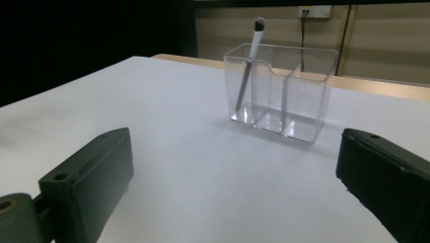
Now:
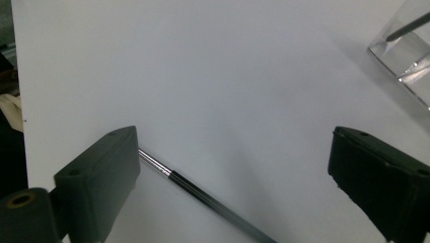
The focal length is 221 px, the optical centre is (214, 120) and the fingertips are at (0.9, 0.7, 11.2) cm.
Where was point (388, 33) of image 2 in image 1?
[234, 106]
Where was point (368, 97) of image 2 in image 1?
[243, 142]
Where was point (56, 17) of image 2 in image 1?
out of view
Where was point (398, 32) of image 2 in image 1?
[238, 104]
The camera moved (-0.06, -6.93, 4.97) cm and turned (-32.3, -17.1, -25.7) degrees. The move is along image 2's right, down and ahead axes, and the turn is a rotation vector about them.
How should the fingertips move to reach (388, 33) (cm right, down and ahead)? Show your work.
In image 1: (234, 106)
Lens distortion: small
Corrected for the turn = (234, 106) rotated by (32.3, 17.1, 25.7) degrees = (356, -11)
Parallax in y = -11 − 33 = -44 px
Pixels from centre = -11 − 120 = -131 px
Depth = (focal length × move down − pixels from centre × move ahead) ÷ parallax = (221 × (-6.93) − (-131) × 4.97) ÷ (-44) = (-1531.53 − (-651.07)) ÷ (-44) = -880.46 ÷ (-44) = 20.0 cm
Right of the camera ≈ 15.9 cm
Down from the camera ≈ -8.0 cm
Offset = (right, down, depth) − fingertips = (15.9, -8.0, 20.0) − (0.9, 0.7, 11.2) = (15.0, -8.7, 8.8) cm
Between the fingers? no
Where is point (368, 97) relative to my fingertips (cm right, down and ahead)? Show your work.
In image 1: (243, 142)
Lens distortion: small
Corrected for the turn = (243, 142) rotated by (32.3, 17.1, 25.7) degrees = (337, 40)
Parallax in y = 40 − 97 = -57 px
Pixels from centre = 40 − 120 = -80 px
Depth = (focal length × move down − pixels from centre × move ahead) ÷ parallax = (221 × (-6.93) − (-80) × 4.97) ÷ (-57) = (-1531.53 − (-397.6)) ÷ (-57) = -1133.93 ÷ (-57) = 19.9 cm
Right of the camera = (x − centre x) × depth ÷ focal length = (368 − 214) × 19.9 ÷ 221 = 13.9 cm
Down from the camera = (y − centre y) × depth ÷ focal length = (97 − 120) × 19.9 ÷ 221 = -2.1 cm
Offset = (right, down, depth) − fingertips = (13.9, -2.1, 19.9) − (0.9, 0.7, 11.2) = (13.0, -2.8, 8.7) cm
Between the fingers? no
